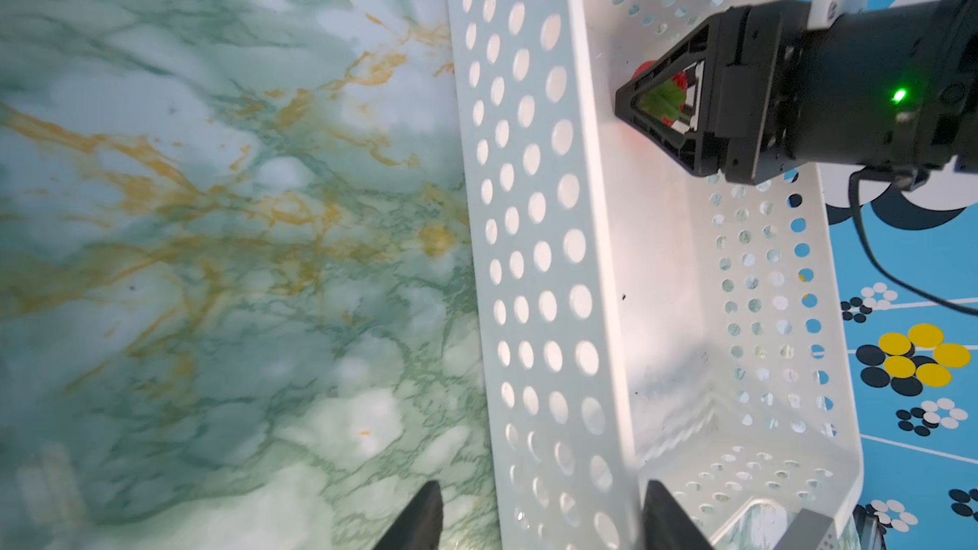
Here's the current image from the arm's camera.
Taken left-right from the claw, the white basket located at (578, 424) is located 1.2 cm to the right.
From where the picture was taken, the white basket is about 10.3 cm away.
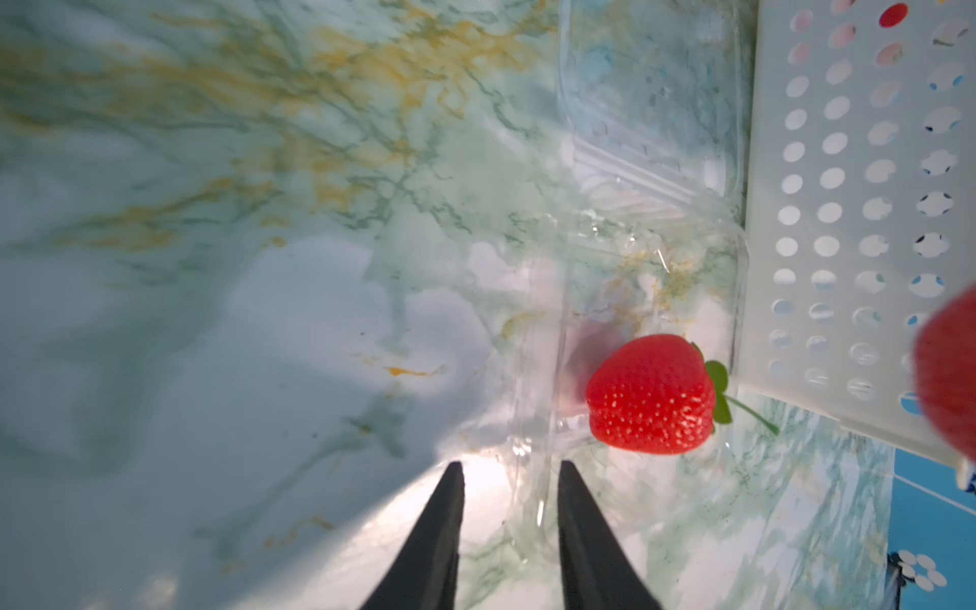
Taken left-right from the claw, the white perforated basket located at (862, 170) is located 15.5 cm to the right.
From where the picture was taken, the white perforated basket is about 14.8 cm away.
